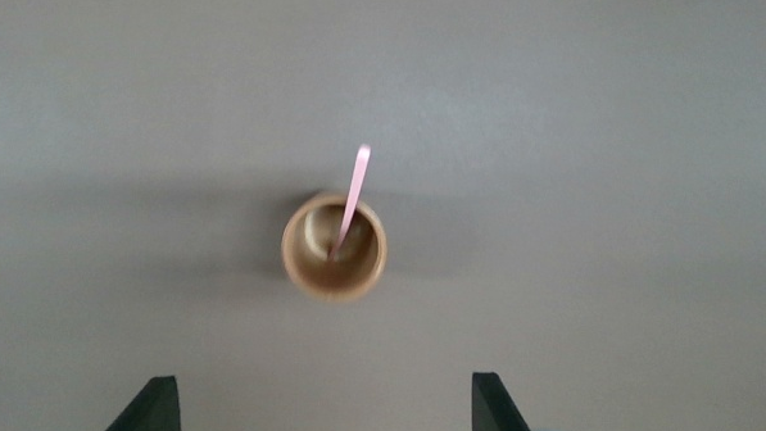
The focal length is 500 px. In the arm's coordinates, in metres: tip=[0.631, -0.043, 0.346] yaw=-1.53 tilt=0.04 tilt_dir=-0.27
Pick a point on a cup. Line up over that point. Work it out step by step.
Cup: at (343, 277)
Spot straight below the gripper: (340, 240)
Offset right in the picture ≈ 0.003 m
Offset up in the picture ≈ -0.029 m
Picture right, in the arm's axes = (cos(yaw), sin(yaw)) = (cos(-1.53), sin(-1.53)) = (0.041, -0.999)
Picture up, in the arm's axes = (-sin(yaw), cos(yaw)) = (0.999, 0.041)
Move = offset right × picture right + offset up × picture up = 0.003 × (0.041, -0.999) + (-0.029) × (0.999, 0.041) = (-0.029, -0.004) m
New position = tip + move = (0.631, -0.043) + (-0.029, -0.004) = (0.602, -0.047) m
Distance to move = √((-0.029)² + (-0.004)²) = 0.029 m
Lined up before the move (within 0.02 m)? 0.029 ≥ 0.02, so no
